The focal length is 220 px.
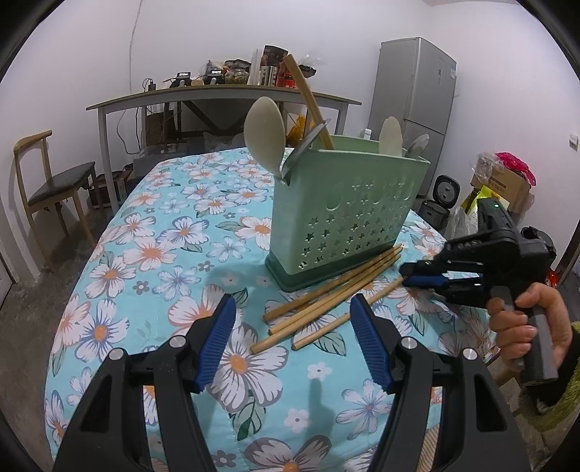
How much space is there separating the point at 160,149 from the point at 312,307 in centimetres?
122.6

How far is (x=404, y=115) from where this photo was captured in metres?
1.55

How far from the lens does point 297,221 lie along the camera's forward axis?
177 mm

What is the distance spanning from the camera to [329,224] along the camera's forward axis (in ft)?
0.64

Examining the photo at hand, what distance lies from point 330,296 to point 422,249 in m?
0.20

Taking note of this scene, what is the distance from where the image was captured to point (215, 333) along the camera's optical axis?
0.09 meters

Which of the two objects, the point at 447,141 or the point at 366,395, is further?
the point at 447,141

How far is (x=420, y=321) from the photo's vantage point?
195mm

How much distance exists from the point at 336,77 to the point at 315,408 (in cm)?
245.1

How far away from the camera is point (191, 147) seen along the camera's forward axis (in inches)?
42.45

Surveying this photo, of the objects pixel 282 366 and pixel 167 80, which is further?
pixel 167 80

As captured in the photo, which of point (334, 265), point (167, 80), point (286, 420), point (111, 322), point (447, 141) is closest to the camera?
point (286, 420)

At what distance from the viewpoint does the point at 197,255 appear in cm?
23.6

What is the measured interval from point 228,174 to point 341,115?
0.68m

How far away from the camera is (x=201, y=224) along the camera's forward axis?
28.8 centimetres

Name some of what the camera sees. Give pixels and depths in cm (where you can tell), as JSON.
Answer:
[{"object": "flowered tablecloth", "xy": [163, 254], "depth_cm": 22.8}, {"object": "cluttered desk", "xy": [217, 96], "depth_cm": 70.7}, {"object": "wooden chair", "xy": [54, 182]}, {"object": "grey fridge", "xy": [417, 102], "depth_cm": 142.4}, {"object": "green star-punched utensil holder", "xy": [348, 203], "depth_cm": 18.8}]

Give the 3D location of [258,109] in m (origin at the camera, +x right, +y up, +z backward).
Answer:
(-0.023, 0.099, -0.142)

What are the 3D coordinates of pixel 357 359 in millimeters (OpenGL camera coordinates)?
(55, -93, -158)
